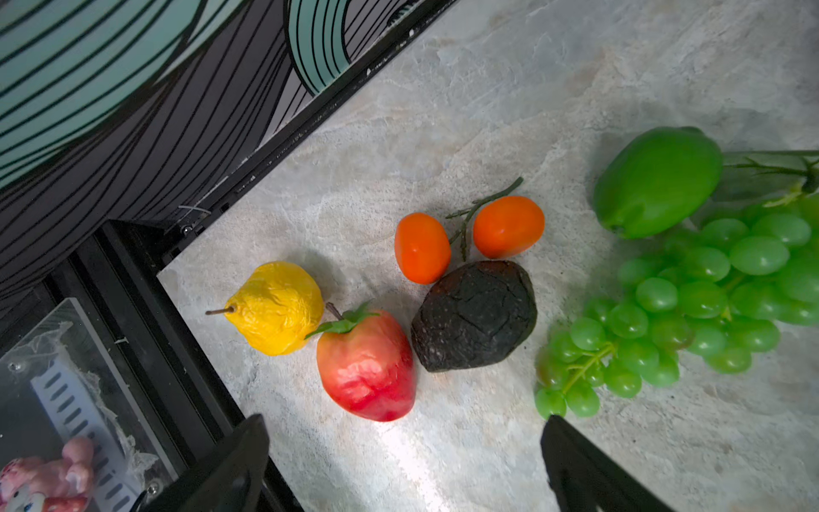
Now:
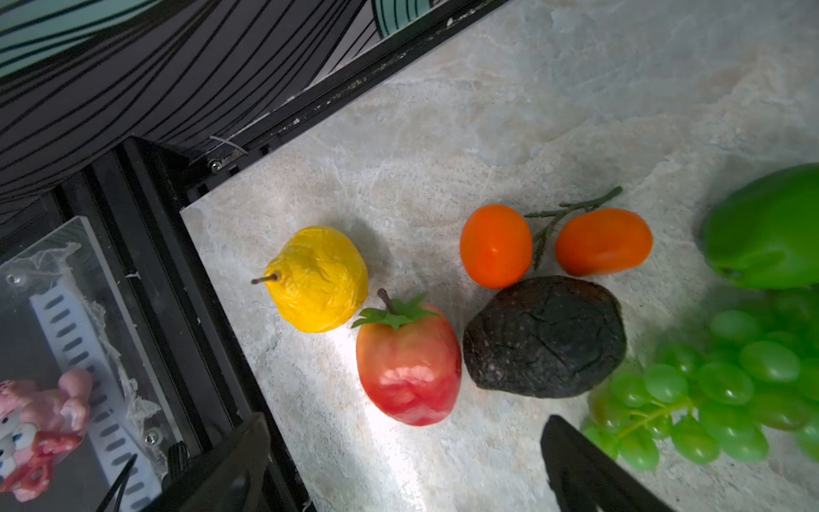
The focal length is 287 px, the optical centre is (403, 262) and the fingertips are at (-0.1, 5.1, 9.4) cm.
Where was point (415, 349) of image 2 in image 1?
[362, 347]
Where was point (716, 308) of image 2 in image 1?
[622, 261]
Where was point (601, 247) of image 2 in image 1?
[503, 230]
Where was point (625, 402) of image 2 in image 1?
[562, 359]
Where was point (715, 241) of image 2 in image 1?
[601, 205]
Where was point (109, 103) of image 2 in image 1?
[85, 196]
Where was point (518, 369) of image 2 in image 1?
[451, 345]
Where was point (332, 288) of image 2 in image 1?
[286, 310]
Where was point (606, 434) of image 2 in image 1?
[553, 392]
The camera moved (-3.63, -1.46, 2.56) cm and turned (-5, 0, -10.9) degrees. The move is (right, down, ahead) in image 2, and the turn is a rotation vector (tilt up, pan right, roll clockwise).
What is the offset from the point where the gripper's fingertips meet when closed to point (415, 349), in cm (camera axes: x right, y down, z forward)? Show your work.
In image 1: (362, 347)
Lens distortion: small
With the camera's turn undone = (362, 347) rotated by (5, 0, 10.9) degrees = (350, 312)
Parallax in x = 350 - 415 = -65 px
Pixels from centre = 350 - 403 = -53 px
Depth = (focal length * move right - pixels from centre * move ahead) / parallax = (287 * (-3.63) - (-53) * 2.56) / (-65) = (-1041.81 - (-135.68)) / (-65) = -906.13 / (-65) = 13.9 cm
Right of the camera: about 0.6 cm
Down from the camera: about 3.9 cm
Offset = (right, down, depth) - fingertips = (0.6, 3.9, 13.9) - (-0.1, 5.1, 9.4) = (0.7, -1.2, 4.5) cm
Is that point where the fingertips would close? no
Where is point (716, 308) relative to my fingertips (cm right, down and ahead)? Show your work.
In image 1: (622, 261)
Lens distortion: small
With the camera's turn undone = (622, 261) rotated by (5, 0, 10.9) degrees = (620, 277)
Parallax in x = 620 - 716 = -96 px
Pixels from centre = 620 - 403 = 217 px
Depth = (focal length * move right - pixels from centre * move ahead) / parallax = (287 * (-3.63) - 217 * 2.56) / (-96) = (-1041.81 - 555.52) / (-96) = -1597.33 / (-96) = 16.6 cm
Right of the camera: about 18.2 cm
Down from the camera: about 2.5 cm
Offset = (right, down, depth) - fingertips = (18.2, 2.5, 16.6) - (-0.1, 5.1, 9.4) = (18.3, -2.6, 7.2) cm
Is that point where the fingertips would close? no
